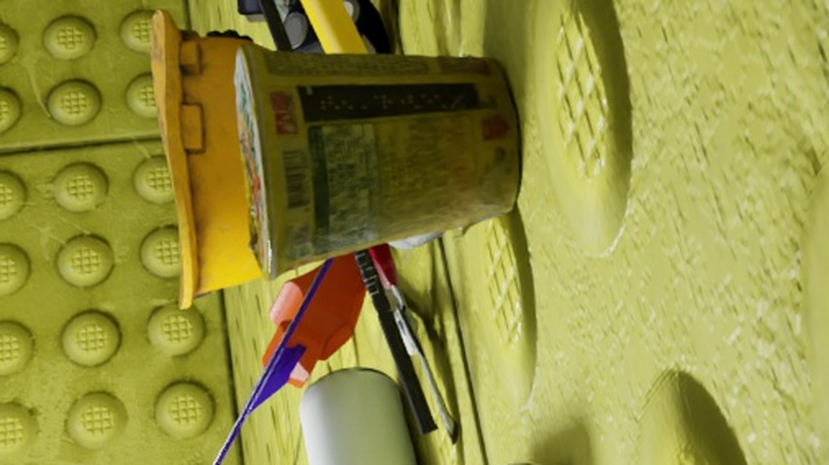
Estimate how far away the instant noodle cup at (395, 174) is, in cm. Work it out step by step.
Endpoints: (242, 160), (520, 160)
True span ≈ 11.7 cm
Apparent span = 520 - 242 = 278 px
Focal length ≈ 1500 px
Depth = focal length × true span / apparent span = 1500 × 11.7 / 278 = 63.1 cm
